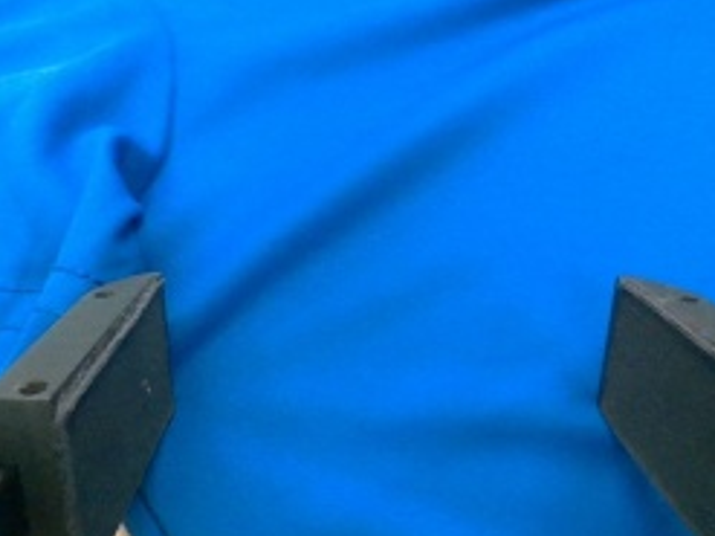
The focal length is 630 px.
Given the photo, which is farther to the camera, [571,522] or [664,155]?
[664,155]

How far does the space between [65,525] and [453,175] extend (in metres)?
0.089

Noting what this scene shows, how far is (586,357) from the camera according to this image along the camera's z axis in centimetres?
10.0

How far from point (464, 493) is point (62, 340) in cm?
5.9

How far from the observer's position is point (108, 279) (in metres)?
0.104

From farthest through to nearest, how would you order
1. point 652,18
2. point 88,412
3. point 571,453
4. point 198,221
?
point 652,18 > point 198,221 > point 571,453 > point 88,412

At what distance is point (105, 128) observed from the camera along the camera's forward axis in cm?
12.4

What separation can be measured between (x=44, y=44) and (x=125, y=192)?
0.224 feet

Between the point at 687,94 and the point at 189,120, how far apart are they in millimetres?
113

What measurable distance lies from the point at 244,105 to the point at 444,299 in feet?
0.223

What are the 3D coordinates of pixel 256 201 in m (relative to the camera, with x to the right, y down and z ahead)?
(-0.019, -0.012, 0.117)

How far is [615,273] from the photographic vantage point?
0.362ft

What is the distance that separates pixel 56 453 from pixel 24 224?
0.061 meters

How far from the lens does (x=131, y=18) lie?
0.516ft

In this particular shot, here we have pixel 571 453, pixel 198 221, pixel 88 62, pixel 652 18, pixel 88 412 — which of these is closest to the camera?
pixel 88 412

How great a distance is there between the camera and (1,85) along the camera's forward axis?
5.28 inches

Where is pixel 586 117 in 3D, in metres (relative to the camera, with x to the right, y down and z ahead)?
(0.048, -0.032, 0.135)

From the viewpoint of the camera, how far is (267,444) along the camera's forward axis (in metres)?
0.096

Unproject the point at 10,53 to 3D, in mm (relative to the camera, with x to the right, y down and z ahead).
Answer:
(-86, -53, 151)

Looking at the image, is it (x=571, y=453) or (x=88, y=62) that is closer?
(x=571, y=453)

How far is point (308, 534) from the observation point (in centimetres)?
10.0

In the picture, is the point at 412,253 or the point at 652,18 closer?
the point at 412,253

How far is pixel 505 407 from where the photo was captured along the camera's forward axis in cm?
9.5
